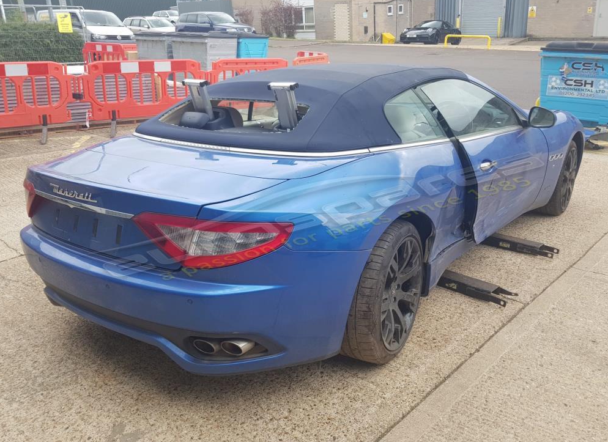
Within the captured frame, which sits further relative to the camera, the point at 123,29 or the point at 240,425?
the point at 123,29

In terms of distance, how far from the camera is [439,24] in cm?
3331

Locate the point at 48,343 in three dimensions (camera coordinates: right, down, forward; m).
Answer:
(-1.37, 0.66, 3.26)

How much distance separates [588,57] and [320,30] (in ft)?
117

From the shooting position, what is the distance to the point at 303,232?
2456 mm

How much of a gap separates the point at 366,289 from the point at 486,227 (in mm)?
1464

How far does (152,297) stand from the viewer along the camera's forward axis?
2426 millimetres

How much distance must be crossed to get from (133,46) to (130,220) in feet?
49.8

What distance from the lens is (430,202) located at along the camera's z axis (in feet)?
10.3

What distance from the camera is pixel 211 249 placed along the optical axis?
7.73ft

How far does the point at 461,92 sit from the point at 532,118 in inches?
24.9

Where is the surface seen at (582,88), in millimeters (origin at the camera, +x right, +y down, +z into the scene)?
(3730, -1769, 8022)

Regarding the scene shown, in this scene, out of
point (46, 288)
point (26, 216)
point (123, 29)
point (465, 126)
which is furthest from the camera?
point (123, 29)

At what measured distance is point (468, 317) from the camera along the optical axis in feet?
11.5

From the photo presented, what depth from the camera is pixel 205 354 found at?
99.2 inches

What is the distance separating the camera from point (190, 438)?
98.7 inches

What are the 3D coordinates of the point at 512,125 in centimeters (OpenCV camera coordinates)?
(144, -67, 416)

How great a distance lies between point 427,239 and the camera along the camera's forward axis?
327 centimetres

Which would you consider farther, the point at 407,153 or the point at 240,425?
the point at 407,153

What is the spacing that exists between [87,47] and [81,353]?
43.9 feet

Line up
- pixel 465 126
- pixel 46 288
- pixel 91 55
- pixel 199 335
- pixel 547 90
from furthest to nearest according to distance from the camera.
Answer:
pixel 91 55 → pixel 547 90 → pixel 465 126 → pixel 46 288 → pixel 199 335

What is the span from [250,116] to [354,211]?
3.98 ft

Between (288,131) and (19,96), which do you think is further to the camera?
(19,96)
